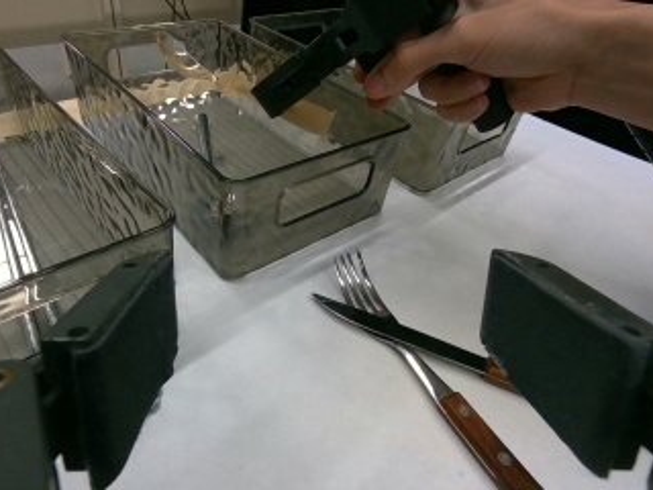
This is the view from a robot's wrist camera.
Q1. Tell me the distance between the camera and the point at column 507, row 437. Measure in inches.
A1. 9.1 inches

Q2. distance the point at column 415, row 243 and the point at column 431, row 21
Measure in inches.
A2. 6.1 inches

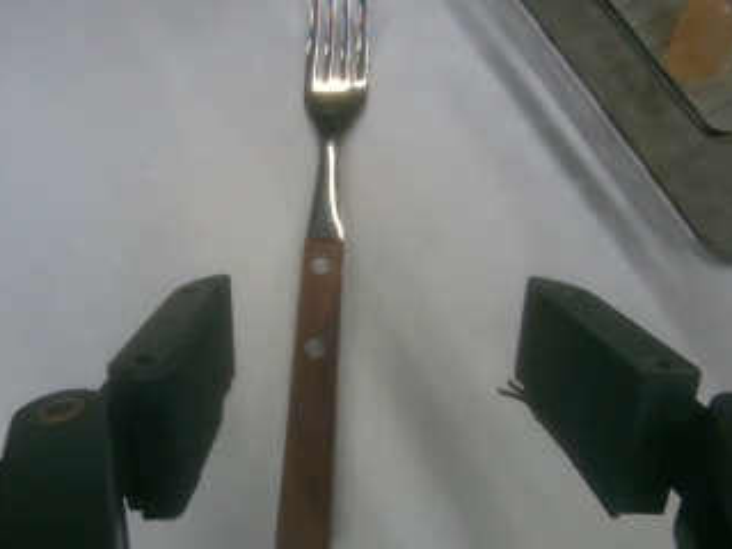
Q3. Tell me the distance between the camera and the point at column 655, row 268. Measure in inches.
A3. 6.8 inches

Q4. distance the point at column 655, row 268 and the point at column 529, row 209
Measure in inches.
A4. 1.8 inches

